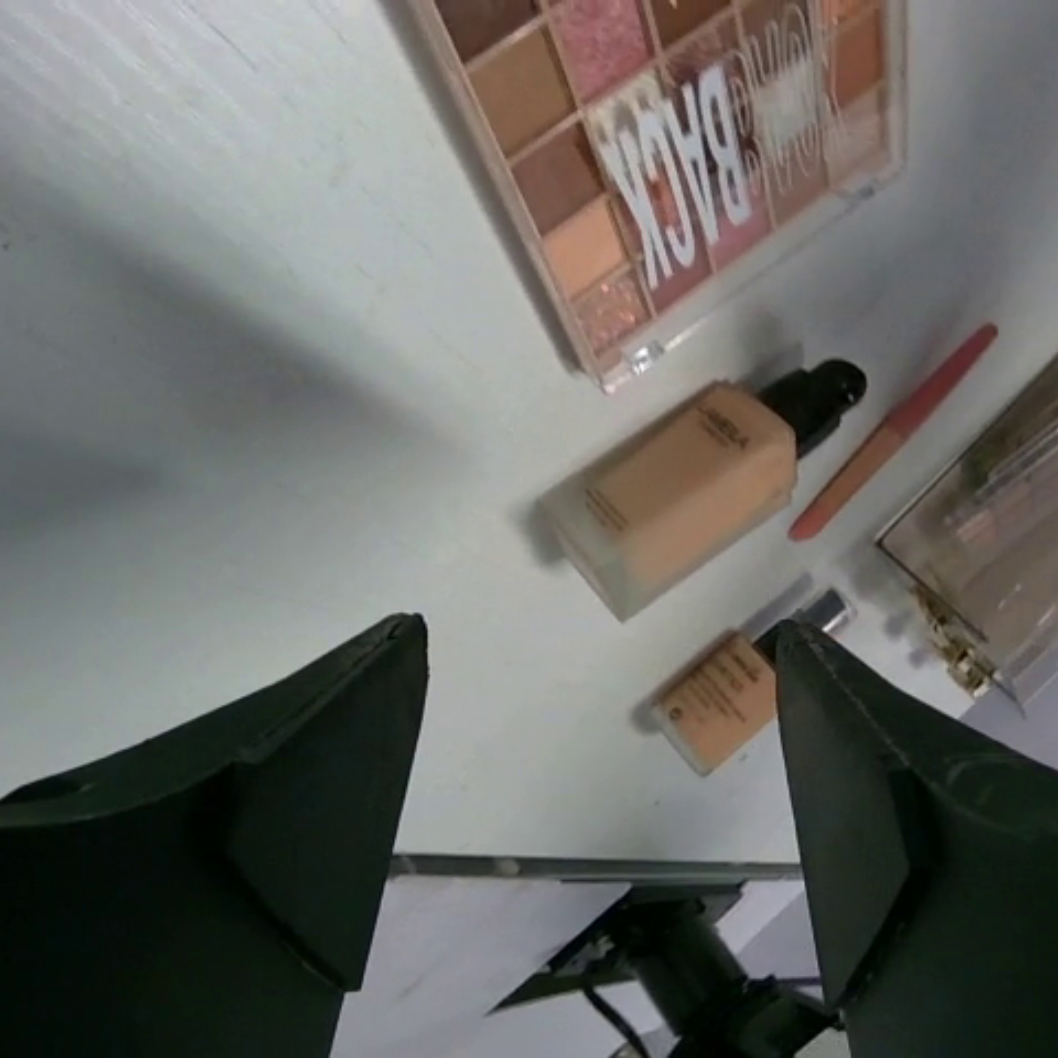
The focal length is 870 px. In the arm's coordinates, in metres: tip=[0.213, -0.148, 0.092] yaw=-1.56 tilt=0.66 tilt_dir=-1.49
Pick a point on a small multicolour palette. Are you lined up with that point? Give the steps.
Small multicolour palette: at (657, 137)
Where the gripper would land if it went straight down: (390, 400)
Error right in the image ~ 0.065 m
Error up in the image ~ 0.044 m
Image right, in the arm's axes = (cos(yaw), sin(yaw)) = (cos(-1.56), sin(-1.56)) = (0.011, -1.000)
Image up, in the arm's axes = (-sin(yaw), cos(yaw)) = (1.000, 0.011)
Move = error right * image right + error up * image up = 0.065 * (0.011, -1.000) + 0.044 * (1.000, 0.011) = (0.045, -0.065) m
New position = tip + move = (0.213, -0.148) + (0.045, -0.065) = (0.258, -0.213) m
Distance to move = sqrt(0.045**2 + (-0.065)**2) = 0.079 m
Lined up (within 0.02 m)? 0.079 >= 0.02, so no
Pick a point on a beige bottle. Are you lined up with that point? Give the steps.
Beige bottle: at (673, 497)
Where the gripper would land if it went straight down: (390, 400)
Error right in the image ~ 0.061 m
Error up in the image ~ -0.046 m
Image right, in the arm's axes = (cos(yaw), sin(yaw)) = (cos(-1.56), sin(-1.56)) = (0.011, -1.000)
Image up, in the arm's axes = (-sin(yaw), cos(yaw)) = (1.000, 0.011)
Move = error right * image right + error up * image up = 0.061 * (0.011, -1.000) + (-0.046) * (1.000, 0.011) = (-0.045, -0.062) m
New position = tip + move = (0.213, -0.148) + (-0.045, -0.062) = (0.168, -0.210) m
Distance to move = sqrt((-0.045)**2 + (-0.062)**2) = 0.077 m
Lined up (within 0.02 m)? 0.077 >= 0.02, so no
